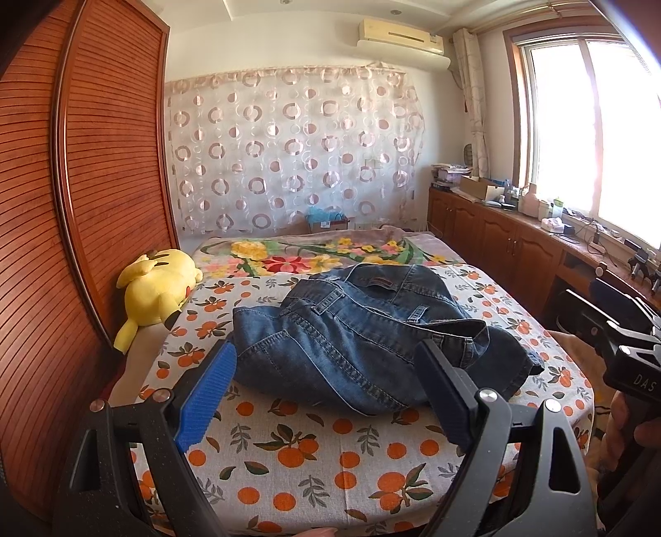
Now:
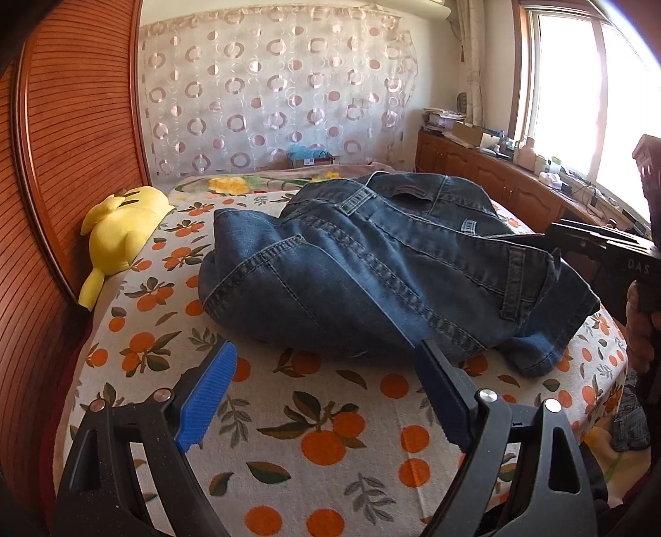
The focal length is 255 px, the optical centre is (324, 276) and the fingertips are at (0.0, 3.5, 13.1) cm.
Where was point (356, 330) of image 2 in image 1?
[313, 390]
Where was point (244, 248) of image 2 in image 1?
[251, 338]
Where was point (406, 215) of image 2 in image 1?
[366, 309]
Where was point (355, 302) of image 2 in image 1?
[311, 375]
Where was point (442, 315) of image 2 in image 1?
[374, 383]
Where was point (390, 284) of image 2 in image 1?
[339, 363]
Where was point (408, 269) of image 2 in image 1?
[356, 352]
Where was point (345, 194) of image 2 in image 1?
[321, 296]
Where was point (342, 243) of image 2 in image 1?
[312, 336]
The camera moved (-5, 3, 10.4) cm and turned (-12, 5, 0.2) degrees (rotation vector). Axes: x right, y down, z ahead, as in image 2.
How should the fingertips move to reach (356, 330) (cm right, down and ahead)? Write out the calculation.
Match in image 1: (313, 390)
Lens distortion: small
Without the rotation = (313, 390) rotated by (12, -5, -0.2) degrees = (292, 331)
Parallax in x = 292 - 356 = -64 px
Pixels from centre = 292 - 324 = -32 px
Depth = (focal length * move right - pixels from centre * move ahead) / parallax = (255 * (-5) - (-32) * 10.4) / (-64) = (-1275 - (-332.8)) / (-64) = -942.2 / (-64) = 14.7 cm
Right of the camera = (x - centre x) * depth / focal length = (356 - 324) * 14.7 / 255 = 1.8 cm
Down from the camera = (y - centre y) * depth / focal length = (330 - 276) * 14.7 / 255 = 3.1 cm
Offset = (right, down, depth) - fingertips = (1.8, 3.1, 14.7) - (0.0, 3.5, 13.1) = (1.8, -0.4, 1.6) cm
Between the fingers? no
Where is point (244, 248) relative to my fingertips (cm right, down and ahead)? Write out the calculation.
Match in image 1: (251, 338)
Lens distortion: too large to triangulate
Depth ~ 15.7 cm
Right of the camera ~ -5.1 cm
Down from the camera ~ -1.8 cm
Offset = (right, down, depth) - fingertips = (-5.1, -1.8, 15.7) - (0.0, 3.5, 13.1) = (-5.1, -5.3, 2.6) cm
Between the fingers? no
